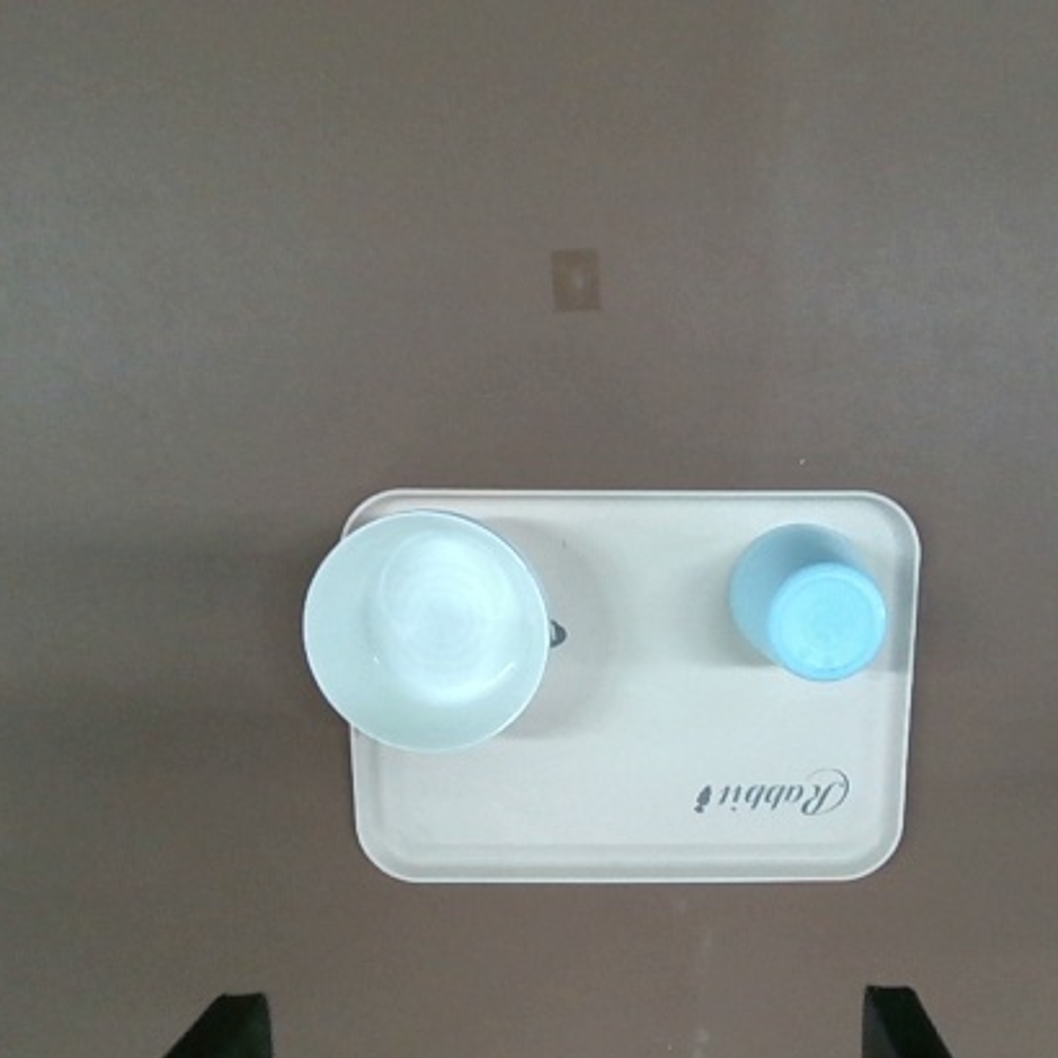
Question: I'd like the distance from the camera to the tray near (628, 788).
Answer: 56.7 cm.

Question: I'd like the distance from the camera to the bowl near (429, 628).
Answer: 52.6 cm.

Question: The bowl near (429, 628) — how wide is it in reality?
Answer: 12.3 cm.

